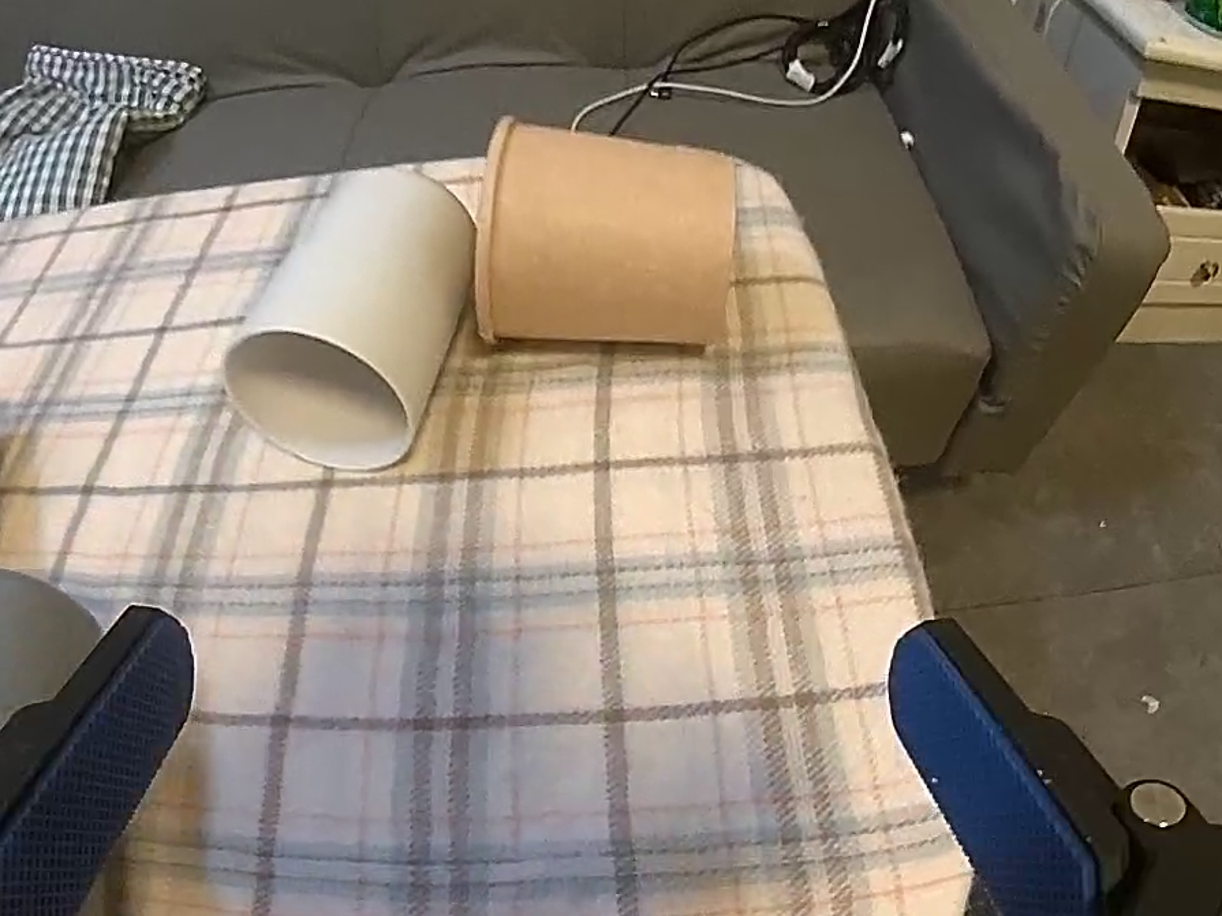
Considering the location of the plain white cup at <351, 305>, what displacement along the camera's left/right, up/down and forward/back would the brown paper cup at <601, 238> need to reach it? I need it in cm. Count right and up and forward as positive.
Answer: (-8, -2, -2)
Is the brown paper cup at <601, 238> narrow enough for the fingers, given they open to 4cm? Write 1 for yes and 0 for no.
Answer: 0
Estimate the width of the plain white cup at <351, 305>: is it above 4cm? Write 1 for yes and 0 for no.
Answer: 1
